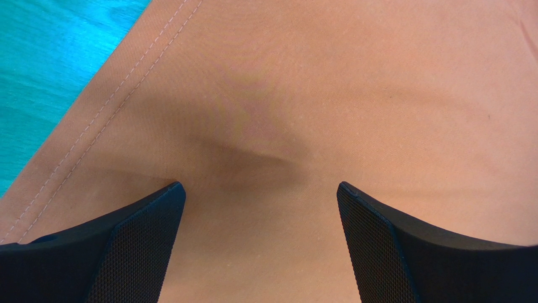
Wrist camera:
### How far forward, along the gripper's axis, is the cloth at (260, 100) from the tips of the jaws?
0.045 meters

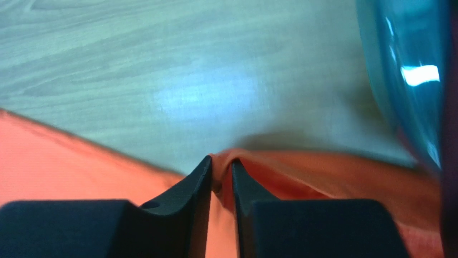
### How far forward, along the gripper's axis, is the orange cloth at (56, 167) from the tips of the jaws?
0.054 meters

